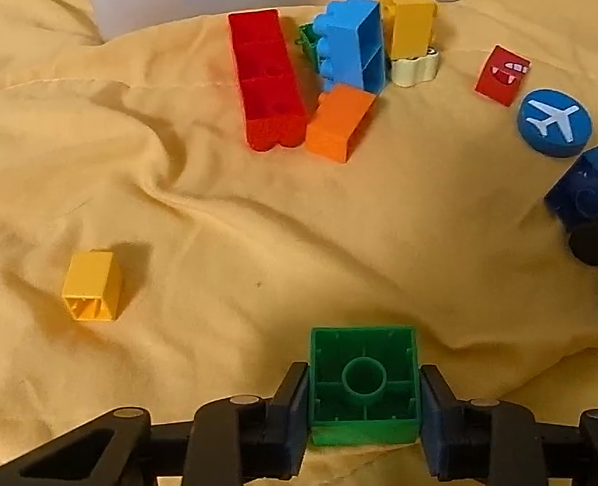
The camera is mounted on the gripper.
Q1. Quick one: the small yellow cube at (94, 285) or the blue plane disc at (554, 121), which is farther out from the camera?
A1. blue plane disc

Q2. Quick one: the yellow cloth at (8, 151) or the green square brick at (364, 385), which is farther out from the camera?
A2. yellow cloth

Q3. Quick one: point (393, 356) or the red cube at (503, 75), which is farther out from the camera?
A3. red cube at (503, 75)

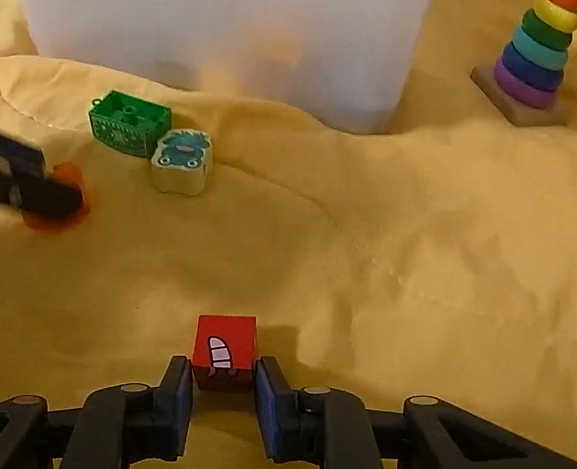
Q4. Quick one: point (7, 250) or the red cube at (225, 352), which is farther out from the camera?
A4. point (7, 250)

Q5. Quick one: point (192, 183) or point (467, 399), which is farther out from the camera?
A5. point (192, 183)

Q6. Quick one: point (84, 388) or point (417, 268), which is farther out from the camera?
A6. point (417, 268)

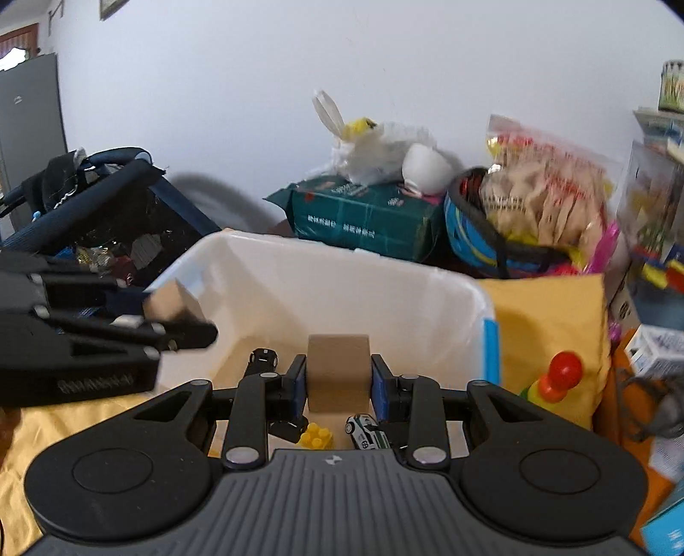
Q7. Quick one: point (318, 26) or the white bin at (342, 273), which is farther out from the camera?
A7. point (318, 26)

Q8. Quick one: point (82, 254) or point (562, 242), which is farther out from the camera?
A8. point (82, 254)

Q9. Quick one: point (584, 294) or point (460, 151), which is farther out from the camera?
A9. point (460, 151)

